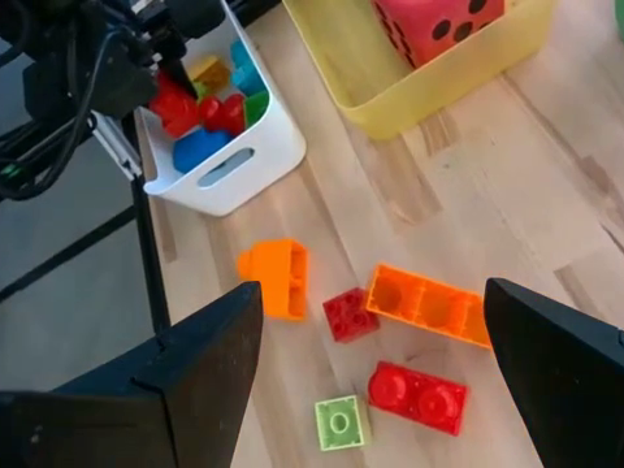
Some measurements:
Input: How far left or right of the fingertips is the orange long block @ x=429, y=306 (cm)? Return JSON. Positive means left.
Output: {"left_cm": -4.6}
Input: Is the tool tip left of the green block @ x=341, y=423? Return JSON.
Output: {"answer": false}
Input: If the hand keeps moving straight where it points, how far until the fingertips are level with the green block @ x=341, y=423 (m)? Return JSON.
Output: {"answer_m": 0.133}
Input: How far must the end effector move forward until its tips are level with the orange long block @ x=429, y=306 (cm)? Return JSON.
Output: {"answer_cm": 14.6}
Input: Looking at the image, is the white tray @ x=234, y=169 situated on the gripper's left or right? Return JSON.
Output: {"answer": "left"}
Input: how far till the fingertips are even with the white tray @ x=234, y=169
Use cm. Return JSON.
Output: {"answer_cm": 26.4}
